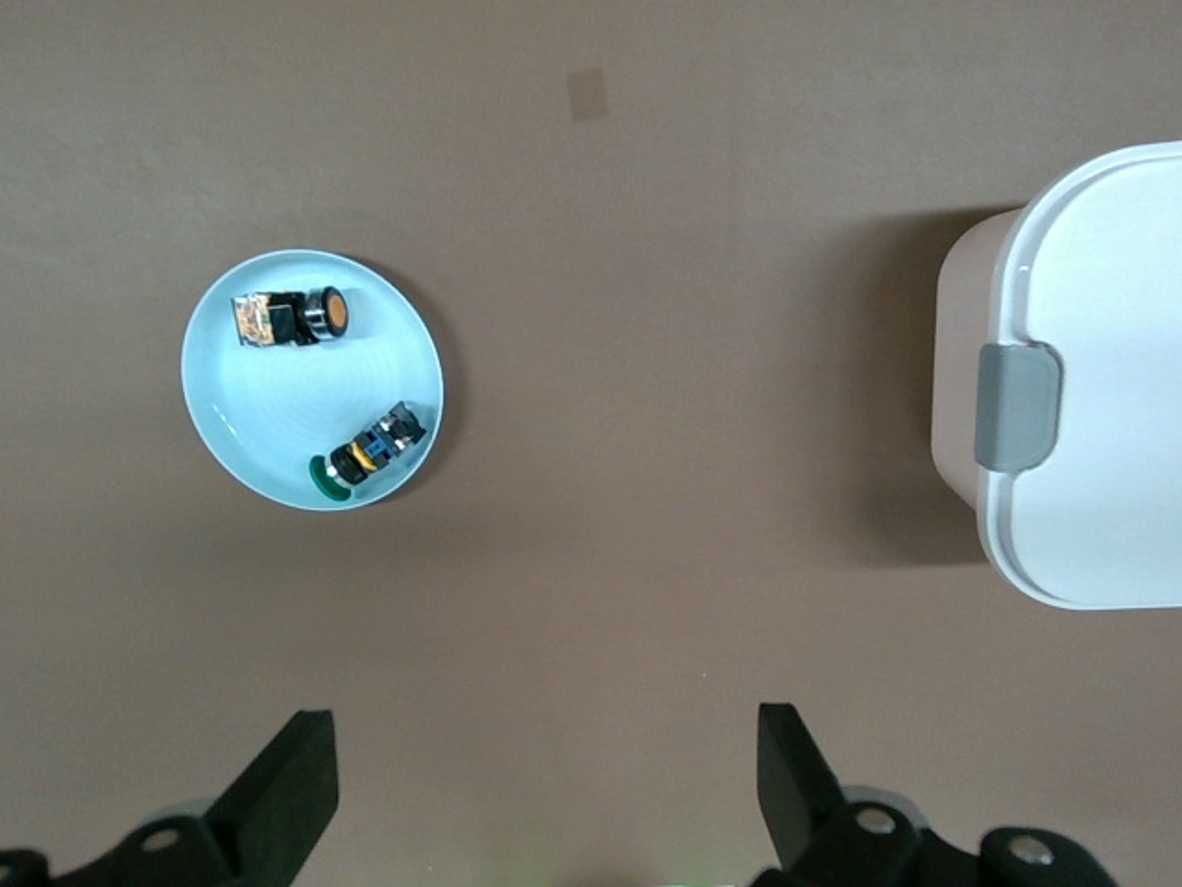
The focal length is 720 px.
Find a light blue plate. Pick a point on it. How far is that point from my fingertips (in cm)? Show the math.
Where the fingertips would meet: at (551, 722), depth ~ 16.4 cm
Light blue plate: at (268, 407), depth ~ 51.8 cm
Forward = object depth - fingertip depth = 51.8 - 16.4 = 35.4 cm
Right of the fingertips ~ -22.8 cm
Down from the fingertips ~ -9.4 cm
Straight-line distance = sqrt(forward**2 + right**2 + down**2) = sqrt(35.4**2 + (-22.8)**2 + (-9.4)**2) = 43.1 cm
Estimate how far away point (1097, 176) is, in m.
0.326
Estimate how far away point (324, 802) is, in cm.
14.4
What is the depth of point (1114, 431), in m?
0.353
